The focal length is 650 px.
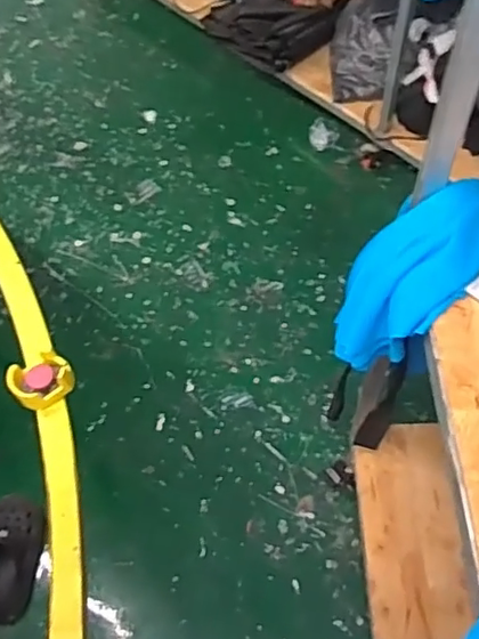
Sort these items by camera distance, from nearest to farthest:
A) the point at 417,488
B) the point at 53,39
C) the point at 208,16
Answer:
the point at 417,488 < the point at 208,16 < the point at 53,39

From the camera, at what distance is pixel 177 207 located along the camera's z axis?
2.045 metres

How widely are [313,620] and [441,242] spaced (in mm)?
916

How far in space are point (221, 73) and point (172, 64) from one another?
207mm

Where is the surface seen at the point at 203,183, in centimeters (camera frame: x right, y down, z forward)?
(-11.2, -42.7, 209.3)

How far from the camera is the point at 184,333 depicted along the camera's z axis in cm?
176.8

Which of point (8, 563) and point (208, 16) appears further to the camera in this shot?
point (208, 16)

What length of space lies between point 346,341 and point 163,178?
51.96 inches

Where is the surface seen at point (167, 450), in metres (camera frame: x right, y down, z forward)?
(-0.175, 0.317, 1.572)

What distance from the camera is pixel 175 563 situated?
1.438 meters

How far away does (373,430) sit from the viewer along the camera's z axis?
1.292 metres

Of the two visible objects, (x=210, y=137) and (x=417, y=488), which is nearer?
(x=417, y=488)

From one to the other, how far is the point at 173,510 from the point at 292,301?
2.156ft

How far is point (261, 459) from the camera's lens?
5.096ft

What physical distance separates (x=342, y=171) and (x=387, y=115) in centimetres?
21.9

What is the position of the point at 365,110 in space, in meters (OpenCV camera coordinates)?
(0.410, -0.676, 2.157)

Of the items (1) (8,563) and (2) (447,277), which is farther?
(1) (8,563)

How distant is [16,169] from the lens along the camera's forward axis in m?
2.187

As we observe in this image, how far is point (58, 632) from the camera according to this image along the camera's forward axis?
2.394ft

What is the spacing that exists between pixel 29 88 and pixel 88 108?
0.261 m

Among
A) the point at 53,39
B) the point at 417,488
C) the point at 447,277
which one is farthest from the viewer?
the point at 53,39

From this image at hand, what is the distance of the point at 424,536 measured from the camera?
1.292 m

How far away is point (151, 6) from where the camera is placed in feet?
8.718
